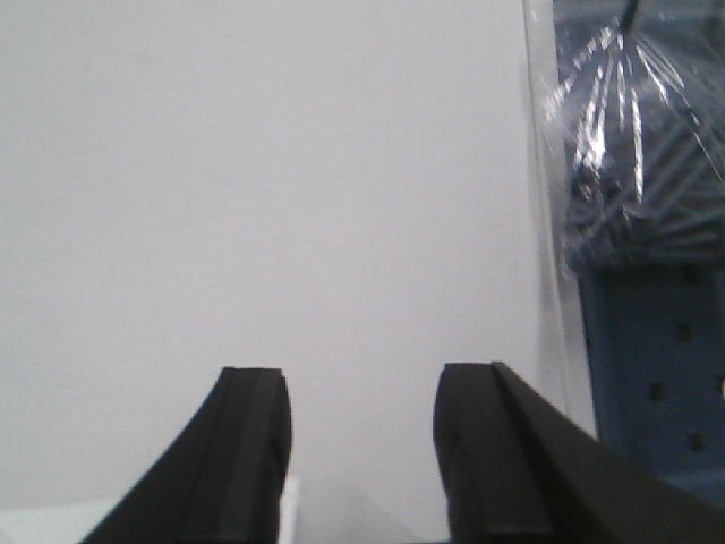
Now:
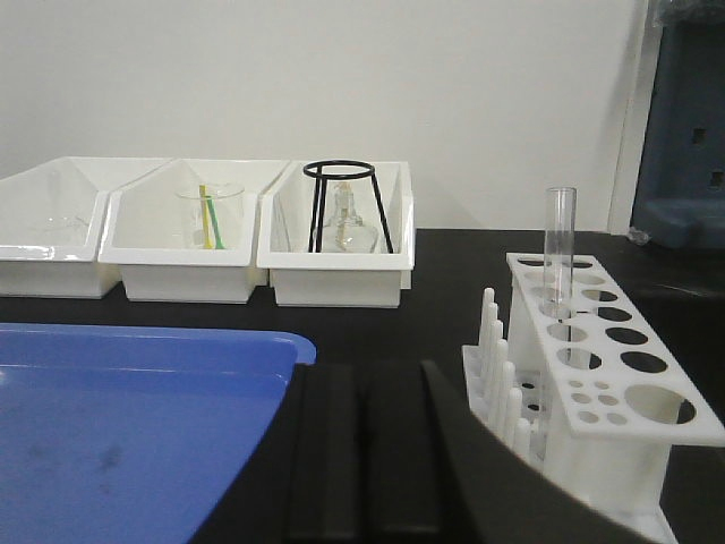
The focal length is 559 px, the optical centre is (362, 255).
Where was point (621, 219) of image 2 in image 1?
hidden
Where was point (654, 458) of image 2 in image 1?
out of view
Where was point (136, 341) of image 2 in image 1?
out of view
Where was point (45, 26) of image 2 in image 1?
out of view
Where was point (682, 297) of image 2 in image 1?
out of view
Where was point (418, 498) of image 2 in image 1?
on the gripper
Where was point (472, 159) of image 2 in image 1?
[387, 446]
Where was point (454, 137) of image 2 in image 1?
[359, 422]
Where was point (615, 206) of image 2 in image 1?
hidden
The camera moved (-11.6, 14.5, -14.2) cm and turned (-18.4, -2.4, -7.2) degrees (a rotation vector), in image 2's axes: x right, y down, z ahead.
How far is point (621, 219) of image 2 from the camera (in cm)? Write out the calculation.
In image 1: hidden, so can't triangulate
Depth: about 79.3 cm
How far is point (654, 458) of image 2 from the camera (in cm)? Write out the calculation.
In image 1: out of view, so can't triangulate
Depth: about 28.4 cm
